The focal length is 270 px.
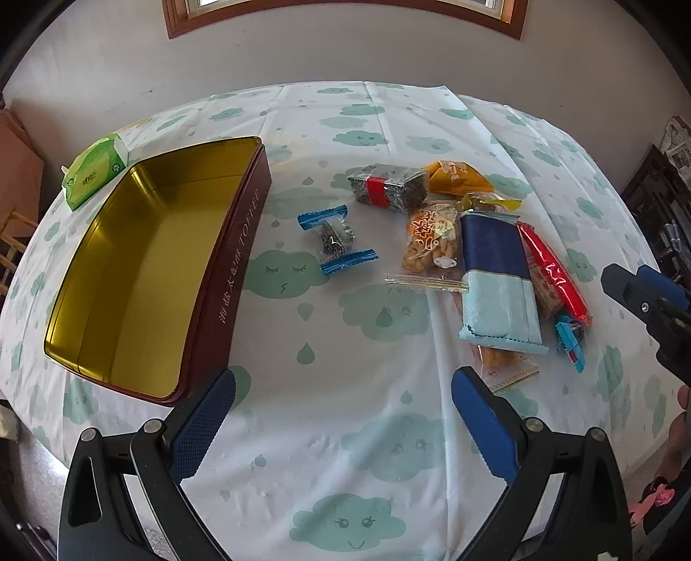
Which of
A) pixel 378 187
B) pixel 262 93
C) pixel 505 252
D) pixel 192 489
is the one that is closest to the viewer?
pixel 192 489

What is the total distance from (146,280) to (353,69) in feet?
3.810

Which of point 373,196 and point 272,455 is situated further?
point 373,196

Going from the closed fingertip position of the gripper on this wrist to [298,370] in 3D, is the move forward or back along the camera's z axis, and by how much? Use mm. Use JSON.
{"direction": "forward", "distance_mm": 34}

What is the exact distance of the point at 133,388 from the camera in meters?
0.150

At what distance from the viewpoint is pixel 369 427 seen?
147 millimetres

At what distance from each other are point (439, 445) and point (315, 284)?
0.464ft

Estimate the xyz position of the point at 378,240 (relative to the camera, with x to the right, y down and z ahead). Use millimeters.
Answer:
(28, -44, 215)

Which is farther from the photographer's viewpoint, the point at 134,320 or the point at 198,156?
the point at 198,156

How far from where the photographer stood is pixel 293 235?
217mm

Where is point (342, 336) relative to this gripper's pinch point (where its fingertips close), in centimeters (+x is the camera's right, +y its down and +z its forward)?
(-0.1, -0.6, 4.5)

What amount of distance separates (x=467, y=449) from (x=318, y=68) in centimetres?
127.8

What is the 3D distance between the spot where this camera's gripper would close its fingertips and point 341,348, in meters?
0.042

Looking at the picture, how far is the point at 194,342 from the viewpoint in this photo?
0.394 ft

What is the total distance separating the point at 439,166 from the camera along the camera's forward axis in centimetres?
21.9

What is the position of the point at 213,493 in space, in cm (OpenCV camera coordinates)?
(-8.4, 13.0, 12.0)

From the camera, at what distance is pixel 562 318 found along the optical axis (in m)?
0.158

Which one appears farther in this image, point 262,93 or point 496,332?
point 262,93

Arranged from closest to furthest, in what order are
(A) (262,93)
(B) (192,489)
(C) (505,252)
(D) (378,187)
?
(B) (192,489), (C) (505,252), (D) (378,187), (A) (262,93)

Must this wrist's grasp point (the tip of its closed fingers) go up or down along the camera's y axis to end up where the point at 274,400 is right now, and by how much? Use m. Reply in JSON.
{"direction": "down", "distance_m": 0.033}

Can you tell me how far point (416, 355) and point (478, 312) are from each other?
0.050 meters

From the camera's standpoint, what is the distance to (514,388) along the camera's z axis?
0.508 feet

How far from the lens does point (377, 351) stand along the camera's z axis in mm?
171

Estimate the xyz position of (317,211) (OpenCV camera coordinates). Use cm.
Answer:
(-2.4, -7.4, 23.1)

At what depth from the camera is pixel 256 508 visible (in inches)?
4.67

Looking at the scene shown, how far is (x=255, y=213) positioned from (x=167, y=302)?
0.348 ft

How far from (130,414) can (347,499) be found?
170 millimetres
